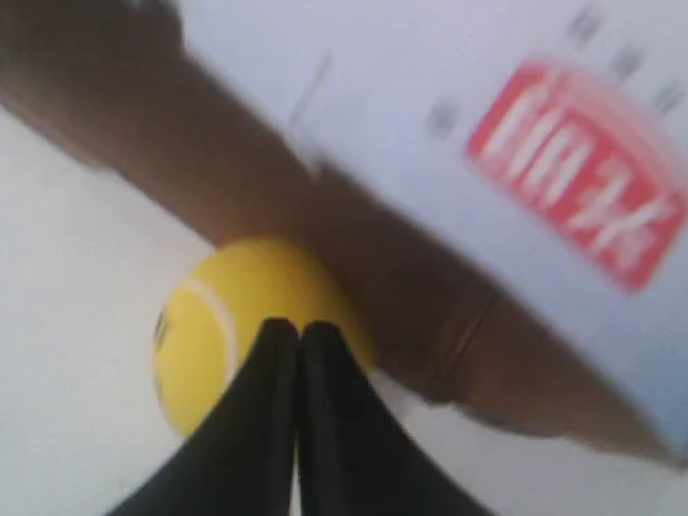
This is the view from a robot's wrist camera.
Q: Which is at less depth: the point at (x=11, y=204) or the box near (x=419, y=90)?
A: The box near (x=419, y=90).
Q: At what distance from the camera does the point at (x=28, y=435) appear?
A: 0.20 m.
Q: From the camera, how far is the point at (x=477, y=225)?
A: 0.09 m.
